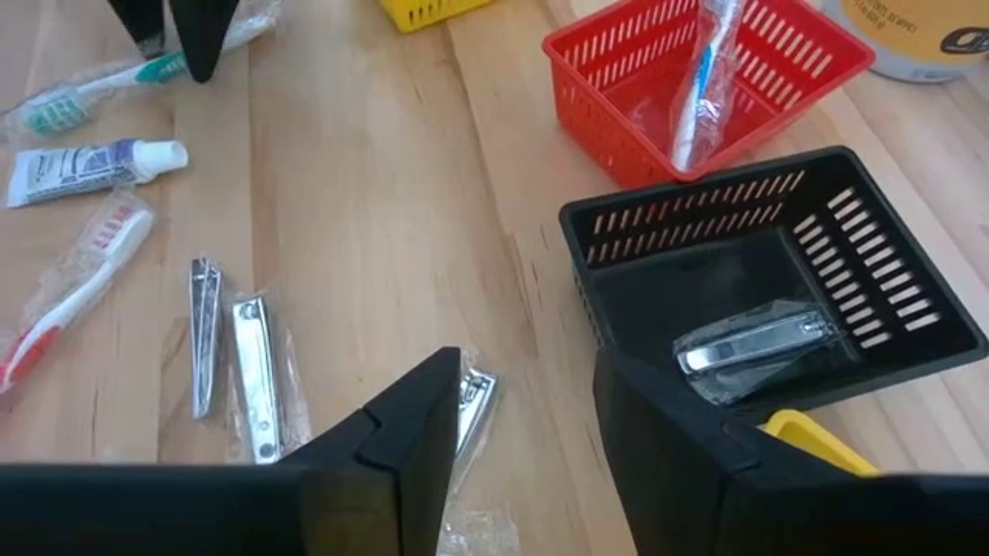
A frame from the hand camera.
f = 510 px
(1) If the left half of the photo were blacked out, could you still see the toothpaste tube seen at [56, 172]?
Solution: no
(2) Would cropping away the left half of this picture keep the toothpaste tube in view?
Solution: no
